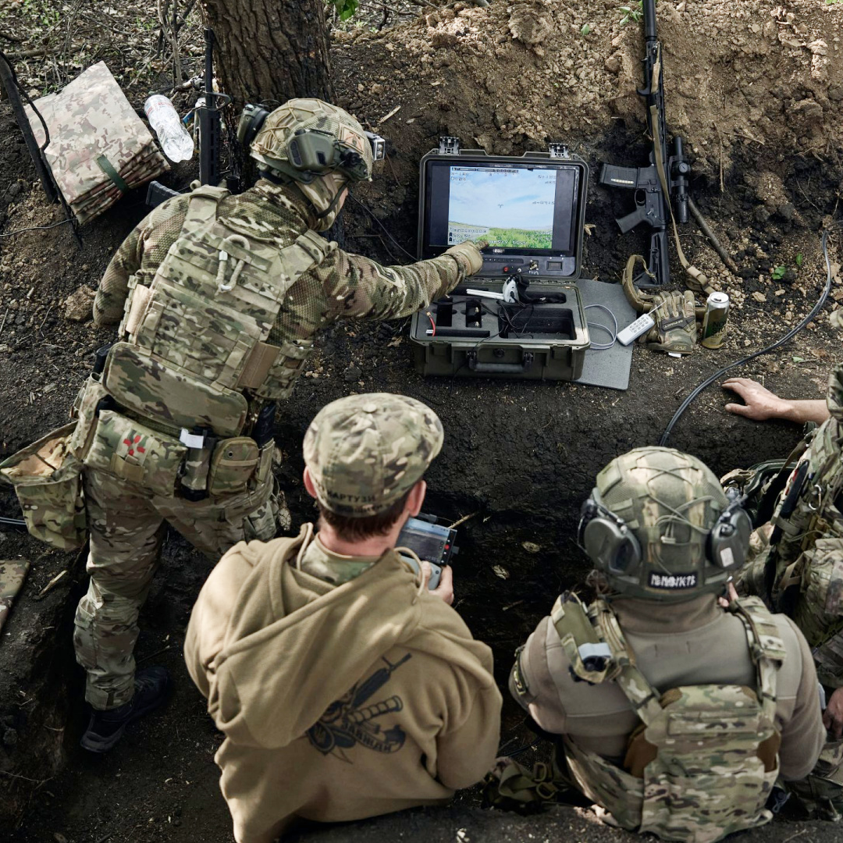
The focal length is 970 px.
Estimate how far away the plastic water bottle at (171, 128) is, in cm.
469.9
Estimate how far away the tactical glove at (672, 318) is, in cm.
512.9
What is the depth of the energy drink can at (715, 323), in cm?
505.5
